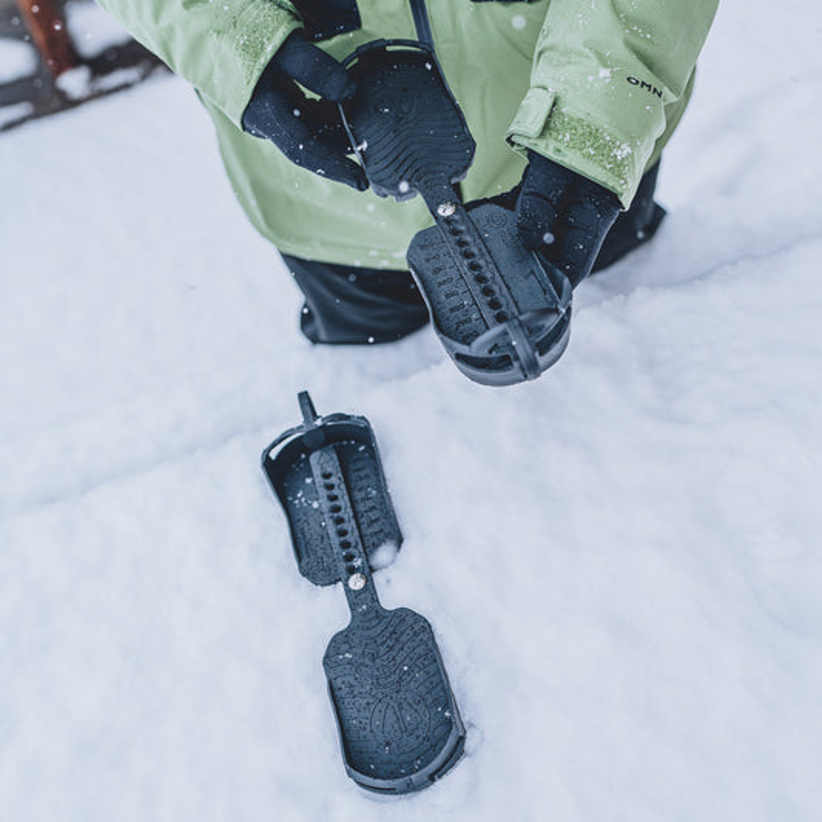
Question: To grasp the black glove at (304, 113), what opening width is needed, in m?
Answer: About 0.094 m

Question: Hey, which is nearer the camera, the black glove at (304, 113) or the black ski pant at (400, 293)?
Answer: The black glove

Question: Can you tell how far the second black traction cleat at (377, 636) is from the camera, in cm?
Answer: About 86.6 cm

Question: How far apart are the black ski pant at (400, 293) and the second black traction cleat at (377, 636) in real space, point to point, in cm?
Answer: About 42.9 cm

